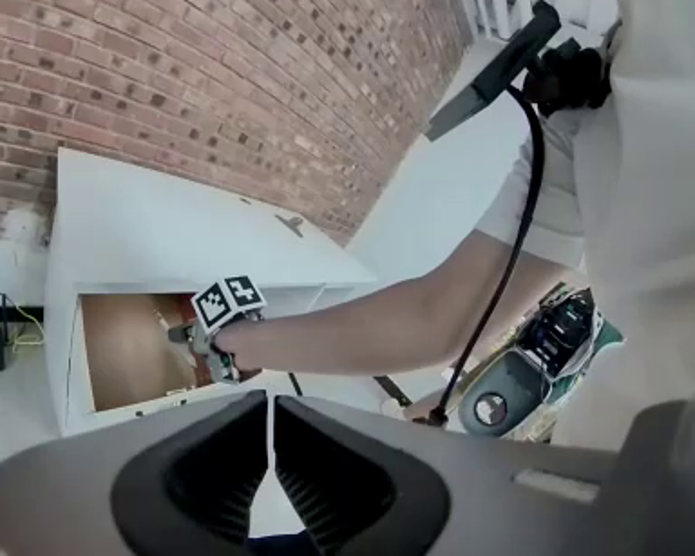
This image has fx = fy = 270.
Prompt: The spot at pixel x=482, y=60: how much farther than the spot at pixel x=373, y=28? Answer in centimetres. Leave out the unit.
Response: 70.5

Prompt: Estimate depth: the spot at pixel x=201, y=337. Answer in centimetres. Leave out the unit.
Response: 35.0

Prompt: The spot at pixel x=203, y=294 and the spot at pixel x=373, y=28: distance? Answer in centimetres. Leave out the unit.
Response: 150.6

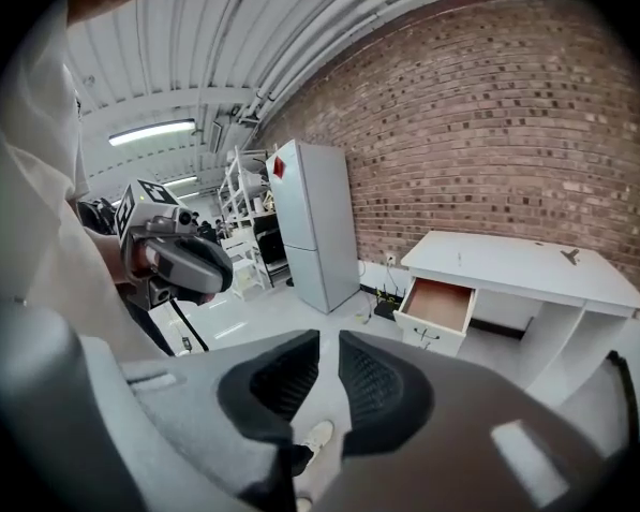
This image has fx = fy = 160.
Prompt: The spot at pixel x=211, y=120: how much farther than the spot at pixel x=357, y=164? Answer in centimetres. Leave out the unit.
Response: 74.2

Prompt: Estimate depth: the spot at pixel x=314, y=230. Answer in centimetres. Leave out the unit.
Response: 128.4

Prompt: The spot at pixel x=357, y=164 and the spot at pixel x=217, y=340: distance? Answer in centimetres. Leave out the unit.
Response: 223.7

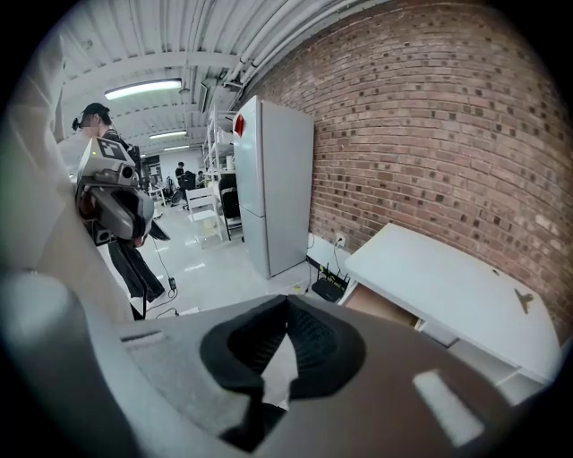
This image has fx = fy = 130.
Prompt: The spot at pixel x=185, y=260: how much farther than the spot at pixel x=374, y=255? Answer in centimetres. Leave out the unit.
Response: 108.0

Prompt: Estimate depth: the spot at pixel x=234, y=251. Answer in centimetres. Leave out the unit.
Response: 179.4

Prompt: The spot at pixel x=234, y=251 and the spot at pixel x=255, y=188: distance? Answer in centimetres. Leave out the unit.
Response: 113.8

